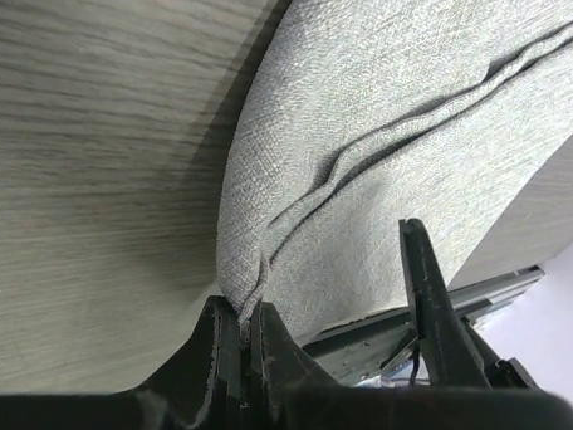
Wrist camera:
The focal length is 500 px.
Input: I'm trying to figure out if the surface at <215, 282> or the surface at <37, 360> is closer to the camera. Which?
A: the surface at <37, 360> B: the surface at <215, 282>
Output: A
Input: Camera-wise, the surface at <160, 297> or the surface at <27, 54>, which is closer?
A: the surface at <160, 297> B: the surface at <27, 54>
Output: B
Input: Find the distance between the surface at <126, 365> and the camera.
A: 13.4 centimeters B: 20.1 centimeters
Output: B
Input: Is it the surface at <199, 93> or the cloth at <391, 127> that's farther from the camera?
A: the surface at <199, 93> B: the cloth at <391, 127>
Output: B
Input: how far away is the surface at <9, 16> from the camera in this shot
A: 4.5 centimeters B: 15.0 centimeters C: 8.3 centimeters D: 27.4 centimeters
Output: C
